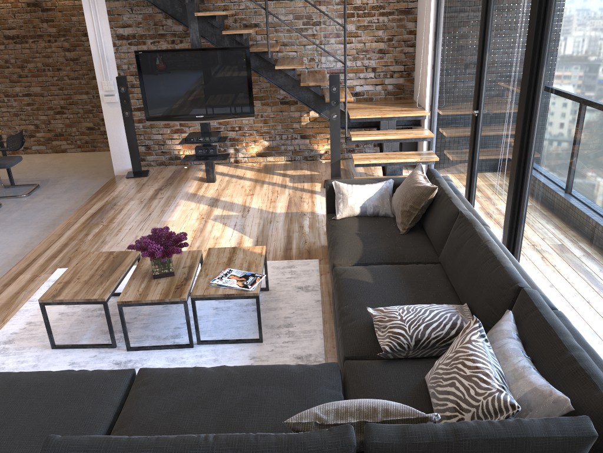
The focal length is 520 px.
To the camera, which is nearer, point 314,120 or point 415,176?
point 415,176

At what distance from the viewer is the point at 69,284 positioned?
10.6 feet

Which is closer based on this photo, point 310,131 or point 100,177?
point 310,131

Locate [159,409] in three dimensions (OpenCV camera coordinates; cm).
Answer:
(-58, 72, 215)

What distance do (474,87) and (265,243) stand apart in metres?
2.21

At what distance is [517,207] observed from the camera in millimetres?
3553

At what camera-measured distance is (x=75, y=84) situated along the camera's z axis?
8222 millimetres

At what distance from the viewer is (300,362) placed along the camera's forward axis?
298cm

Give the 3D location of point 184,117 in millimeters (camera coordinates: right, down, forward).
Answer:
(-1283, -1287, 5731)

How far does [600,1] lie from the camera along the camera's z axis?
2525mm

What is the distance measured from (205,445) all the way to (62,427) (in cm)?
86

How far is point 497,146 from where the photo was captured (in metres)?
3.95

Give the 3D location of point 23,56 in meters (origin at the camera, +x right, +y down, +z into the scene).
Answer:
(-4.28, -2.74, 8.05)

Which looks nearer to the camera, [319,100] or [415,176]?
[415,176]

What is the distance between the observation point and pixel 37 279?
4.08 metres

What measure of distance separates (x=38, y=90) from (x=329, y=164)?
4.98 m

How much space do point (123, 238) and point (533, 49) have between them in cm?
361

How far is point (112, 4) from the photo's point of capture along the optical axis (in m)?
6.14

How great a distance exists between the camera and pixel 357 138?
560cm

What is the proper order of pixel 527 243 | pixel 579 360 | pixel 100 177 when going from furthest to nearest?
pixel 100 177 → pixel 527 243 → pixel 579 360

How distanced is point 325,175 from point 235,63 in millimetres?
1655

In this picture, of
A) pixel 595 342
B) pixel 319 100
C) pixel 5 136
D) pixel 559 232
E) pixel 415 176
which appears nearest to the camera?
pixel 595 342

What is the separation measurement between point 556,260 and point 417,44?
400 cm
